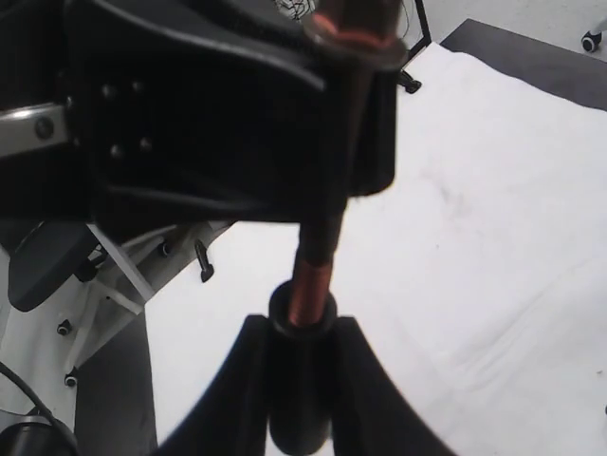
the spot at (279, 71) / the black sleeve at pixel (301, 389) distance (cm) = 7.4
the spot at (312, 115) / the spot at (593, 254) distance (cm) = 33.0
the spot at (359, 274) / the spot at (471, 277) distance (cm) = 11.0
the spot at (187, 138) / the spot at (384, 277) distance (cm) = 35.5
deeper object, the spot at (279, 71) vs the black sleeve at pixel (301, 389) = black sleeve at pixel (301, 389)
farther from viewpoint the spot at (384, 277) vs the spot at (593, 254) = spot at (384, 277)
the spot at (312, 115) camera depth (cm) = 7.2
farther from camera (the spot at (187, 138) vs the spot at (359, 274)) = spot at (359, 274)
